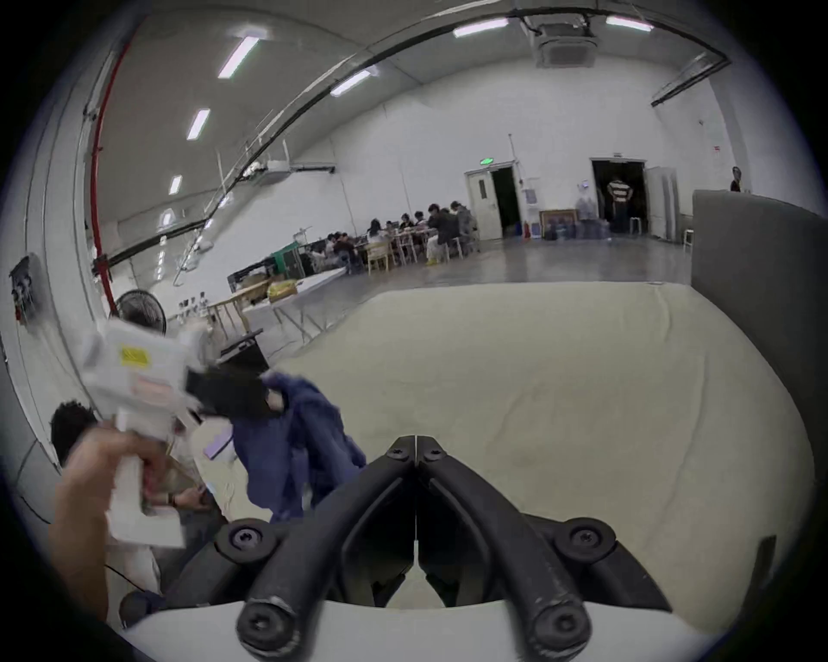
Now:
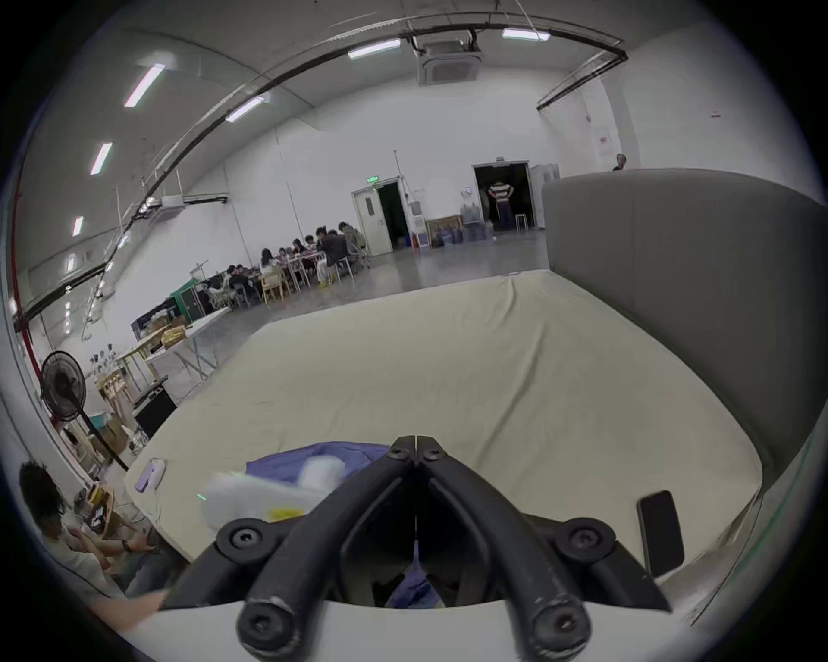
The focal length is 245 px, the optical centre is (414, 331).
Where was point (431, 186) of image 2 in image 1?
[547, 175]
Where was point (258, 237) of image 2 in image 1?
[365, 208]
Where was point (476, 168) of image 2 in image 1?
[594, 162]
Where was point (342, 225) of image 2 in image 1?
[454, 205]
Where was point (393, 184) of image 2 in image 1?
[508, 168]
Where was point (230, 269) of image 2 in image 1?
[335, 236]
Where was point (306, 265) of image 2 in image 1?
[415, 241]
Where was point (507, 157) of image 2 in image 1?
[624, 154]
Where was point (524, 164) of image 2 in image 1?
[641, 164]
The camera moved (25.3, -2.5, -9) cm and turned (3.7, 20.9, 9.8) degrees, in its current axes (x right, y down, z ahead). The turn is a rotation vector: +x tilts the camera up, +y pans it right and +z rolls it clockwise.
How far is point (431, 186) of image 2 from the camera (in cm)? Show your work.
In image 1: (547, 175)
Lens distortion: too large to triangulate
Depth by eye ≈ 598.8 cm
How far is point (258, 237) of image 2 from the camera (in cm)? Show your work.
In image 1: (365, 208)
Lens distortion: too large to triangulate
Depth by eye ≈ 685.3 cm
